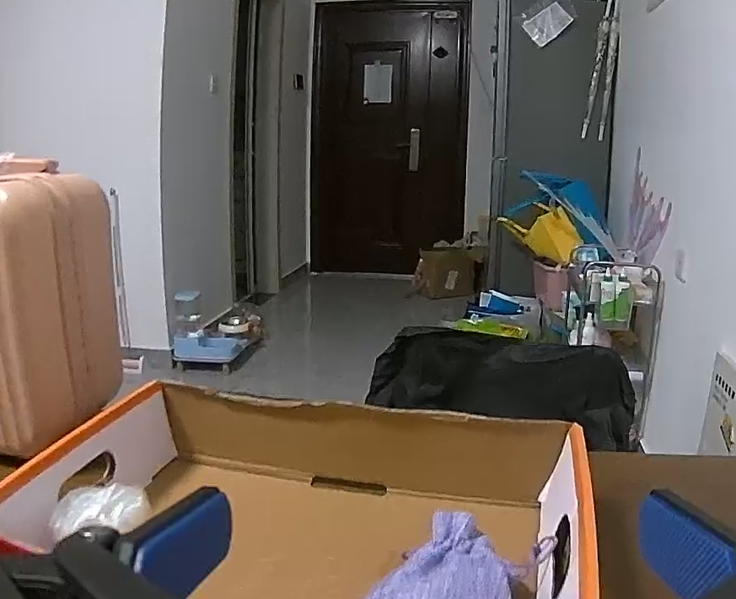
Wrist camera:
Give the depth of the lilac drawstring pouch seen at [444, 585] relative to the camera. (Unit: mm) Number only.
280

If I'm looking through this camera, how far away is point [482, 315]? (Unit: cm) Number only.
282

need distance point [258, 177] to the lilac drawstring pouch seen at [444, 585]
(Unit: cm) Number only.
389

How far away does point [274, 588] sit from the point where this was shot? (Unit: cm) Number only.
35

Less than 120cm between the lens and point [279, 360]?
No

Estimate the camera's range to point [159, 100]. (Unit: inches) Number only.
102

